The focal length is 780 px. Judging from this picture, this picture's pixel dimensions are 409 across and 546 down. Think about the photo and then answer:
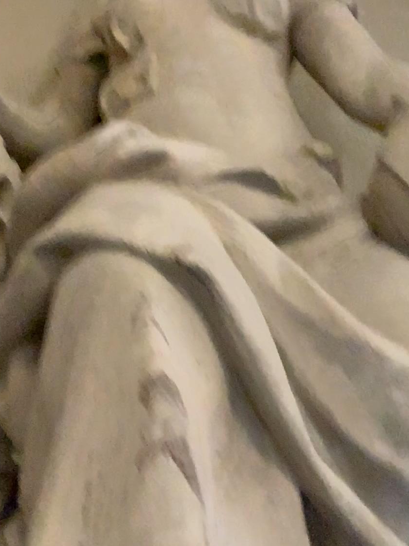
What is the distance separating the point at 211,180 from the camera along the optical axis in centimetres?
164

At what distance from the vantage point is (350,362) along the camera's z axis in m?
1.33

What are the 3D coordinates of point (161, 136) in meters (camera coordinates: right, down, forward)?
(-0.11, -0.34, 1.96)

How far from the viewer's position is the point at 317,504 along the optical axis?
1211mm

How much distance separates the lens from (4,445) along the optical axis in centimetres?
157

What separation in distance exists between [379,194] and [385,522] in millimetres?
651

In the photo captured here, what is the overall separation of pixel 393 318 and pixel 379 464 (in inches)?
10.0

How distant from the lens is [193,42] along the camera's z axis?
215 centimetres

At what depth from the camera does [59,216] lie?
1.31m

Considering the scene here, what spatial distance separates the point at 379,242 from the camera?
1.67 metres

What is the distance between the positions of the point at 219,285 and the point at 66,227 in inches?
10.6

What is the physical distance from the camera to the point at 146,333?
3.45 ft

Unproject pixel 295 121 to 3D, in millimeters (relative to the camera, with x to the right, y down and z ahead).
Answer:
(250, -416, 2158)

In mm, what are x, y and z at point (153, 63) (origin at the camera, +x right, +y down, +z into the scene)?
(-140, -575, 2136)

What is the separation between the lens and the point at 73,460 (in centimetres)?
103
